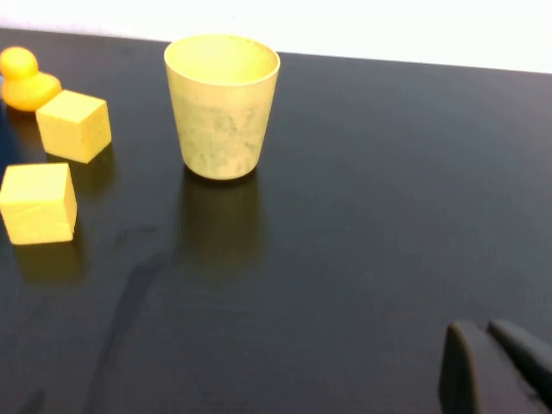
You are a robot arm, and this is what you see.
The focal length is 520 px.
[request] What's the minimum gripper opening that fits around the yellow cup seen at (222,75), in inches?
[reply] I'd put it at 2.6 in.
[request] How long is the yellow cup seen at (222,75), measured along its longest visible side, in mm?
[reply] 106 mm.
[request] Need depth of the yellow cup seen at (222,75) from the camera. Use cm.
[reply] 39.5 cm.
